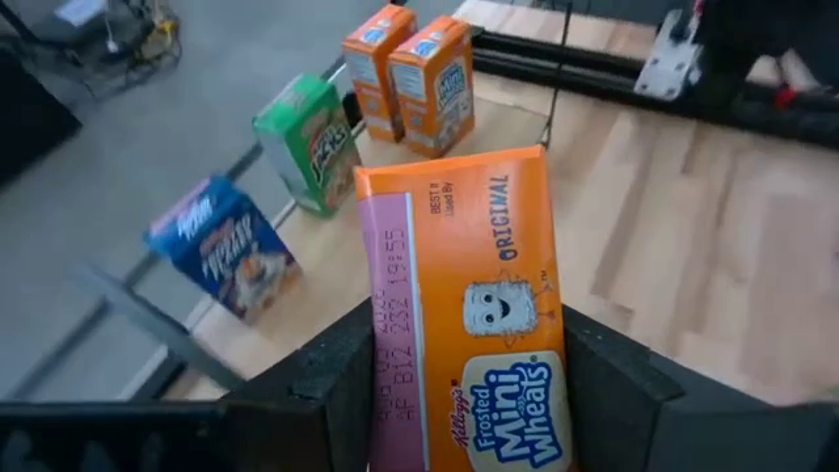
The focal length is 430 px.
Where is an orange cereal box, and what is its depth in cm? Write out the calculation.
Location: (455, 214)
Edge pixels: (373, 318), (559, 308)
Apparent size = √((559 − 373)² + (318 − 308)²) = 186 px
Physical size ≈ 3.7 cm
Depth = focal length × physical size ÷ apparent size = 430 × 3.7 ÷ 186 = 8.6 cm
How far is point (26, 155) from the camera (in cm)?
197.8
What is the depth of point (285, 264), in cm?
38.9
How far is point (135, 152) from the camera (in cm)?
201.4
